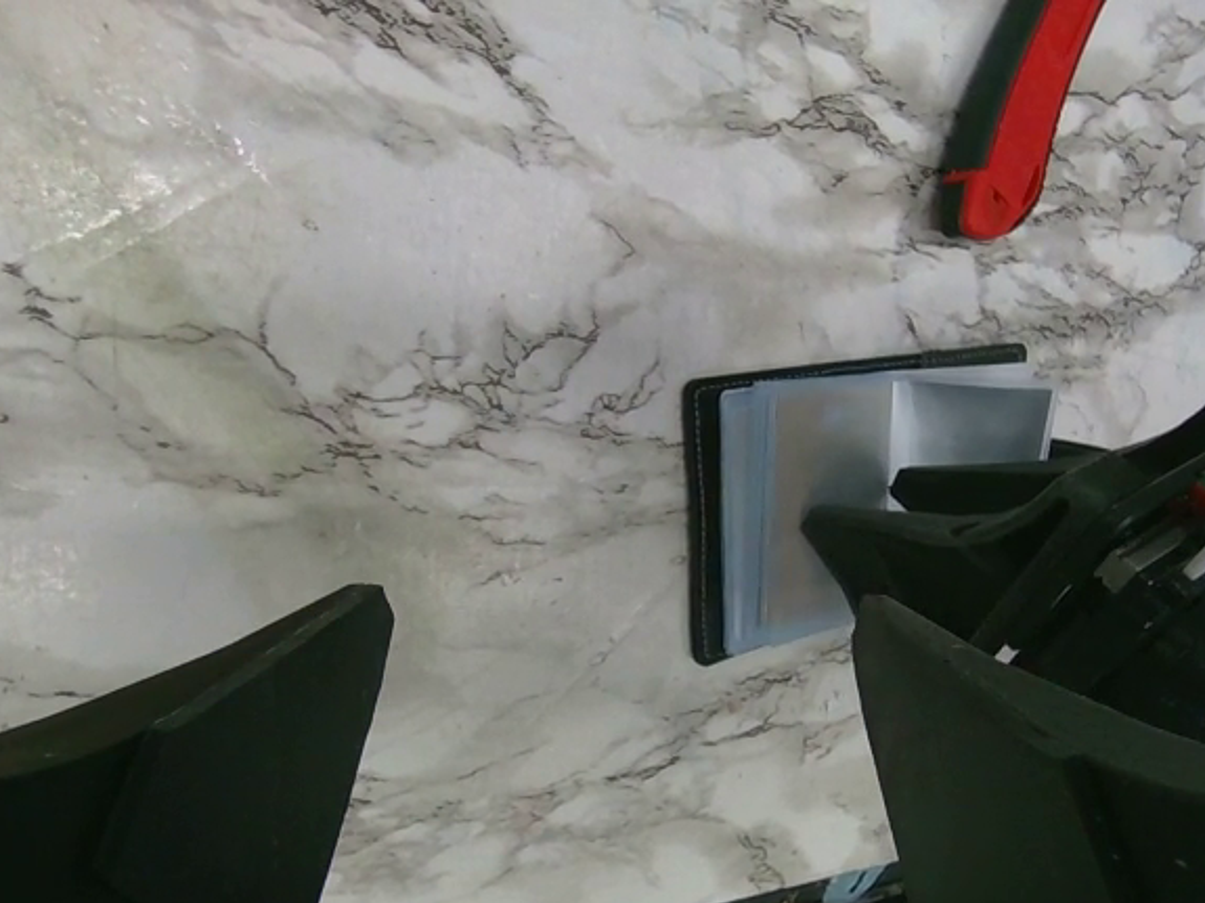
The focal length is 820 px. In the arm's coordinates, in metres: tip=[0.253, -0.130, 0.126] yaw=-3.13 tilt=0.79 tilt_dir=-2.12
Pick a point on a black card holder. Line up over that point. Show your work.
Black card holder: at (705, 392)
Spot straight below the gripper: (447, 500)
Gap right in the picture ≈ 0.085 m
Gap up in the picture ≈ 0.028 m
Picture right, in the arm's axes = (cos(yaw), sin(yaw)) = (cos(-3.13), sin(-3.13)) = (-1.000, -0.012)
Picture up, in the arm's axes = (-sin(yaw), cos(yaw)) = (0.012, -1.000)
Move = gap right · picture right + gap up · picture up = 0.085 · (-1.000, -0.012) + 0.028 · (0.012, -1.000) = (-0.085, -0.029) m
Target = tip + move = (0.253, -0.130) + (-0.085, -0.029) = (0.168, -0.159) m
Distance to move = √((-0.085)² + (-0.029)²) = 0.090 m
Lined up already (within 0.02 m)? 0.090 ≥ 0.02, so no
